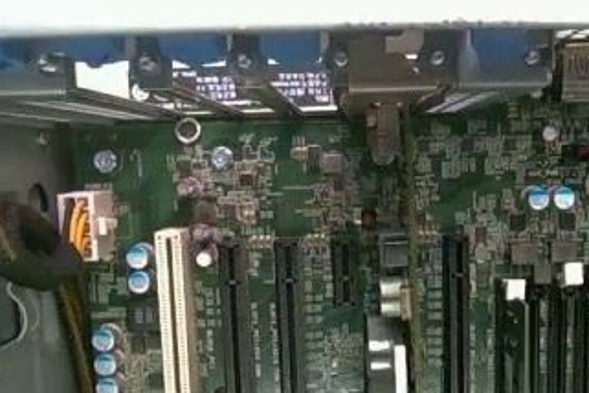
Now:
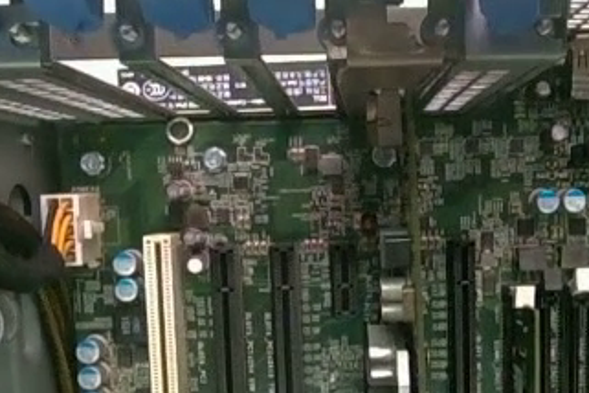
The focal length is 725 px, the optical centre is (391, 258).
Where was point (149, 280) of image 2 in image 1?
[161, 273]
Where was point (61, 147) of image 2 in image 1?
[75, 146]
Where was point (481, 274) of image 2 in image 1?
[475, 267]
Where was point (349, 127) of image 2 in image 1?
[350, 127]
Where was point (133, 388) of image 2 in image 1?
[146, 373]
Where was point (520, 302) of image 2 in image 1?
[511, 294]
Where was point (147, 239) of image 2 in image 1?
[158, 235]
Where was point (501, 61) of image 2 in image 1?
[492, 87]
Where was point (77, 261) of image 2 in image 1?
[94, 257]
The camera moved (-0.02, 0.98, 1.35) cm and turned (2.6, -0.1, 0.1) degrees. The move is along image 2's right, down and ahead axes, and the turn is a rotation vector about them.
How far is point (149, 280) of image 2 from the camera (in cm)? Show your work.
Match in image 1: (161, 273)
Lens distortion: small
Without the rotation = (161, 273) rotated by (-2.6, 0.1, -0.1) degrees = (162, 306)
Shift in y = 306 - 280 = 26 px
Pixels from centre = 306 - 258 = 48 px
Depth = (focal length · move down - pixels from centre · move ahead) / shift = (725 · 0.98 - 48 · 1.35) / 26 = (710.5 - 64.8) / 26 = 645.7 / 26 = 24.8 cm
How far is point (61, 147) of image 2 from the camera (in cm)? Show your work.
Match in image 1: (75, 146)
Lens distortion: small
Without the rotation = (75, 146) rotated by (-2.6, 0.1, -0.1) degrees = (78, 180)
Shift in y = 180 - 147 = 33 px
Pixels from centre = 180 - 258 = -78 px
Depth = (focal length · move down - pixels from centre · move ahead) / shift = (725 · 0.98 - (-78) · 1.35) / 33 = (710.5 - (-105.3)) / 33 = 815.8 / 33 = 24.7 cm
